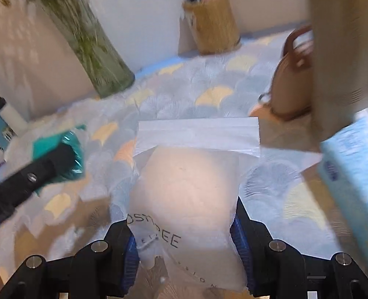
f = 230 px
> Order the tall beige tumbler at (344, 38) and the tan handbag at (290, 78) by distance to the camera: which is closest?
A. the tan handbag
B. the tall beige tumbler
B.
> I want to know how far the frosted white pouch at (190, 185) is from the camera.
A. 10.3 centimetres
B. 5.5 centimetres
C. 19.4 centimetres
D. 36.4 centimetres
A.
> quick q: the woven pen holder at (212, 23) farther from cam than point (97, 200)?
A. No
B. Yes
B.
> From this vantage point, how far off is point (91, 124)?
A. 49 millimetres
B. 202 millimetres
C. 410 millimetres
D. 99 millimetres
C.
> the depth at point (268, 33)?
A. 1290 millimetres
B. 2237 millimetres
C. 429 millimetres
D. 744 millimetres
C.
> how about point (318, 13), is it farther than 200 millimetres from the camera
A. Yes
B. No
B.
